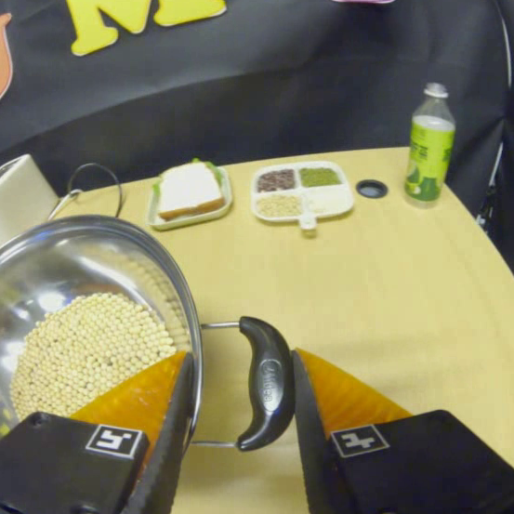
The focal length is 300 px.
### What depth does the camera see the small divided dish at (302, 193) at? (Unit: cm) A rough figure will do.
48

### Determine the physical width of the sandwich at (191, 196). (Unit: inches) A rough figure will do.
4

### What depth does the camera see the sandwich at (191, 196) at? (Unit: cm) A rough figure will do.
50

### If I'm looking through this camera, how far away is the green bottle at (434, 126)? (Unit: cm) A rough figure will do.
31

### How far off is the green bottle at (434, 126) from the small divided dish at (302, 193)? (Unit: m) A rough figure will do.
0.25

